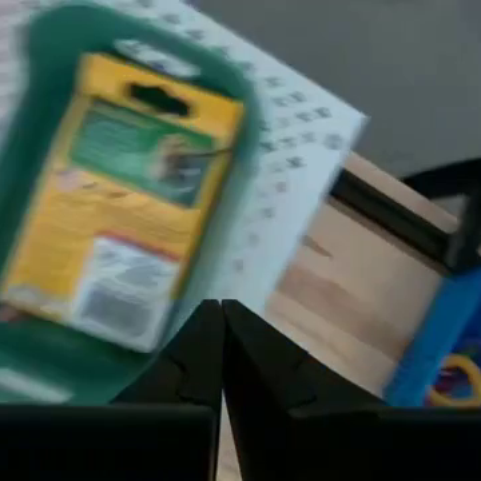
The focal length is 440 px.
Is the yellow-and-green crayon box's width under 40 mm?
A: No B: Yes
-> A
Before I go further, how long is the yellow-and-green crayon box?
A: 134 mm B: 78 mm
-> A
